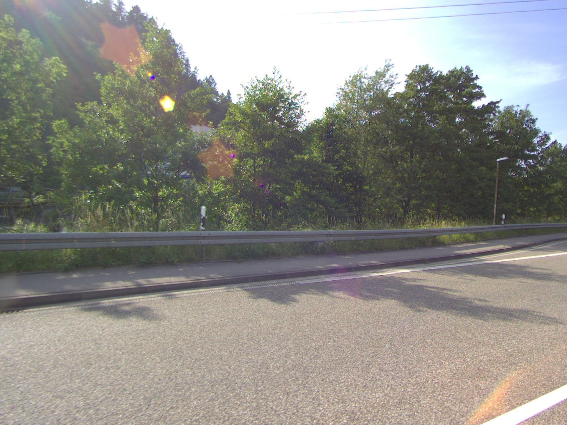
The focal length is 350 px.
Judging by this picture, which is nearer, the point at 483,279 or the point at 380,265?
the point at 483,279

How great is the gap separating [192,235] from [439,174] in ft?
70.5

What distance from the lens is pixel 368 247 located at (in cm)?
1159

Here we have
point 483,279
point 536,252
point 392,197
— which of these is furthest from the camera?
point 392,197

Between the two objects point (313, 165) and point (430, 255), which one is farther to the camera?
point (313, 165)

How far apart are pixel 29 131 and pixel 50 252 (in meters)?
12.4

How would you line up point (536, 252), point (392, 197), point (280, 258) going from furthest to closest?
point (392, 197) > point (536, 252) > point (280, 258)

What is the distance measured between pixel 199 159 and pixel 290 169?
4632 millimetres

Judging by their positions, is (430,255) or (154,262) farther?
(430,255)

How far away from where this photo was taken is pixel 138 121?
33.9ft

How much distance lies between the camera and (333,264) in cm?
883

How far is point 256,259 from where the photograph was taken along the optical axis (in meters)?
8.82

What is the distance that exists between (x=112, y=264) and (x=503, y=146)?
3040 cm

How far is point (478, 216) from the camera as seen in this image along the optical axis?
23328mm

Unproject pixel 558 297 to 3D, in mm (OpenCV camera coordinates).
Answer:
(5105, 1517, 6317)

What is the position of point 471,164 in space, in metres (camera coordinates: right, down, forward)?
(14.19, -3.51, 25.90)

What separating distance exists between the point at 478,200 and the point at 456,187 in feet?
5.87

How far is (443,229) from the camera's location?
49.7 feet

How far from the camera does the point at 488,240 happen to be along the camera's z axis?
54.5 feet

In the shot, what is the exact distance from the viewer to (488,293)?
6533mm

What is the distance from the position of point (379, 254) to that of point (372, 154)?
19633mm

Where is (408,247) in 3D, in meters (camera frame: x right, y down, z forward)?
(4.50, 1.22, 12.48)

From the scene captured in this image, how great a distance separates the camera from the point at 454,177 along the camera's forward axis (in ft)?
80.8
